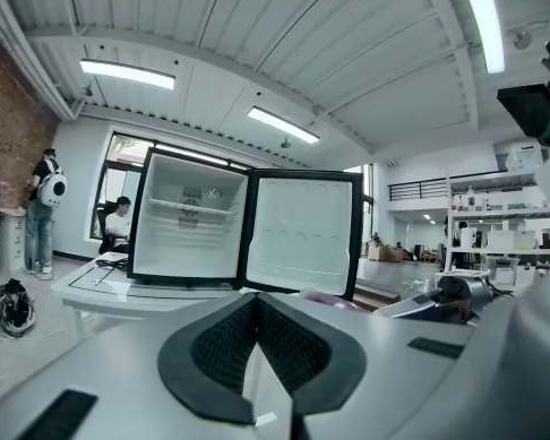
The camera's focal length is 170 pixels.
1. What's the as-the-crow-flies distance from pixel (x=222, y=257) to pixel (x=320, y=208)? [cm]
~49.6 centimetres
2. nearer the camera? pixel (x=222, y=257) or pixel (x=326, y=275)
pixel (x=326, y=275)
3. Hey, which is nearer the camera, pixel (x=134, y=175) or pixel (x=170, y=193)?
pixel (x=170, y=193)
